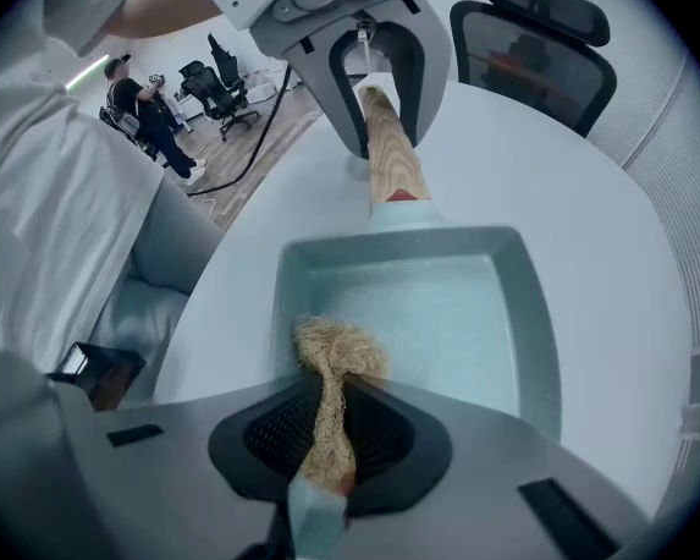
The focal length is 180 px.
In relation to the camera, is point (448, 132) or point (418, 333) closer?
point (418, 333)

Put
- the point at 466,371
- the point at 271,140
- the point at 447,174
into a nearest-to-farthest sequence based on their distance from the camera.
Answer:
the point at 466,371
the point at 447,174
the point at 271,140

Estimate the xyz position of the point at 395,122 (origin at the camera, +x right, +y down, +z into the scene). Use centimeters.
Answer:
(3.8, -12.5, 12.2)

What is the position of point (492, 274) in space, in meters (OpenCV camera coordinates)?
(0.109, -0.005, 0.123)

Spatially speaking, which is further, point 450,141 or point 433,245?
point 450,141

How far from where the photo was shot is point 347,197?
172 mm

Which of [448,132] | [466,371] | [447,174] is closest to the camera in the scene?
[466,371]

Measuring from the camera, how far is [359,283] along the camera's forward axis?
5.27 inches

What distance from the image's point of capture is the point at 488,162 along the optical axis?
0.17 m

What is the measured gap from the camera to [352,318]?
0.12 metres

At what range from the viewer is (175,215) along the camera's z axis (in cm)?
20.7

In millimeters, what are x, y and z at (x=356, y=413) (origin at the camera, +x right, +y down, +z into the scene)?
(4, 71, 85)

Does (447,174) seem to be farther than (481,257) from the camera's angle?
Yes

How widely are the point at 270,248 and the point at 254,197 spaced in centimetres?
8.7

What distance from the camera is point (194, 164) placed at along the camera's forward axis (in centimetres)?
184.0

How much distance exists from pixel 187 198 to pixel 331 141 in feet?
0.84

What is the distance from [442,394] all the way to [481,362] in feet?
0.11

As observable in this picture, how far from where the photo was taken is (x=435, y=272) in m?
0.13

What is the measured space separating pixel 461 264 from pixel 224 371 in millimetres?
204

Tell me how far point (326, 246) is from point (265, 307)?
0.07 metres

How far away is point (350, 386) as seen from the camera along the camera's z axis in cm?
9.3

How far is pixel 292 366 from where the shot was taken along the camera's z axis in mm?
113

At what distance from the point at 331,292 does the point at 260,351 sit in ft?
0.23
